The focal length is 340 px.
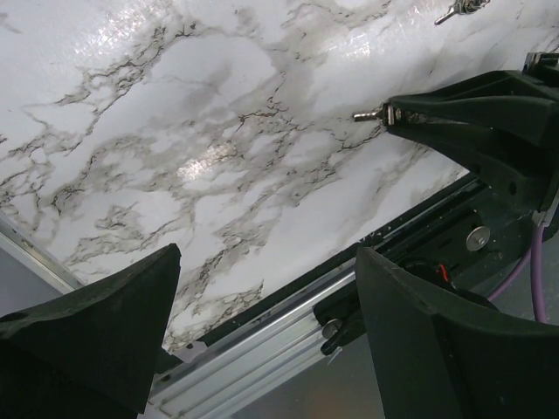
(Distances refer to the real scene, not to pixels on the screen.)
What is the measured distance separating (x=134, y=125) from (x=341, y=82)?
0.153 meters

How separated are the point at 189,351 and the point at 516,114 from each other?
0.338m

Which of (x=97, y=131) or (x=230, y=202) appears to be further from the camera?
(x=230, y=202)

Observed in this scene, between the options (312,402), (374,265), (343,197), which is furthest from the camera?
(312,402)

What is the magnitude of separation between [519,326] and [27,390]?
9.4 centimetres

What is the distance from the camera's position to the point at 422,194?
0.326 metres

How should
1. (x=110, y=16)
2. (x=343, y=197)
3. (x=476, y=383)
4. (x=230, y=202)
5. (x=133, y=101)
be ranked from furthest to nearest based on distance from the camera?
1. (x=343, y=197)
2. (x=230, y=202)
3. (x=133, y=101)
4. (x=110, y=16)
5. (x=476, y=383)

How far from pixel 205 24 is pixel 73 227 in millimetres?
173

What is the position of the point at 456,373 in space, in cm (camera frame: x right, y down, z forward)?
(3.4, 3.1, 6.6)

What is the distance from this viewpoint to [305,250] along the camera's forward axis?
1.049 ft

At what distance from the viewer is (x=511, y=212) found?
0.368 metres

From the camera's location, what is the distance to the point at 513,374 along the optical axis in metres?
0.052

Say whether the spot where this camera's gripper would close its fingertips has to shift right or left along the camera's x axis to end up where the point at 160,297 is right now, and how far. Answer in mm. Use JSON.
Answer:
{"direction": "left", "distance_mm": 39}

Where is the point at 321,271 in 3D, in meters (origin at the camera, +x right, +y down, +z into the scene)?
(0.040, 0.058, 0.340)

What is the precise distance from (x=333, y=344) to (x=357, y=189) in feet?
0.584

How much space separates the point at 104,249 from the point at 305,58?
0.689ft

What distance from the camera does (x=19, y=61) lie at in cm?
20.1

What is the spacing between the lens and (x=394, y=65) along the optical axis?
26.2cm

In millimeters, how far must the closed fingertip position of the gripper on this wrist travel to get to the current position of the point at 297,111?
147

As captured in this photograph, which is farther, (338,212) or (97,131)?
(338,212)

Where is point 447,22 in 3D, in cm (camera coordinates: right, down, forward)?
(12.6, -14.6, 25.7)

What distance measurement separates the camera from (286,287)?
336 mm

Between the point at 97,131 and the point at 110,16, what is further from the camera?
the point at 97,131

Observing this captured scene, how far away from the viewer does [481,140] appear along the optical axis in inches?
8.96

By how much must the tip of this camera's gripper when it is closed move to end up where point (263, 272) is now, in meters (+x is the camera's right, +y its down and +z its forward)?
(-0.011, 0.036, 0.170)

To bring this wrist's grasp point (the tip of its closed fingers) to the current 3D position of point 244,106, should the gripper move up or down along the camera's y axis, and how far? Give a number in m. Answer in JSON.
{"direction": "up", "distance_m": 0.096}

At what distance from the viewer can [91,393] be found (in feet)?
0.270
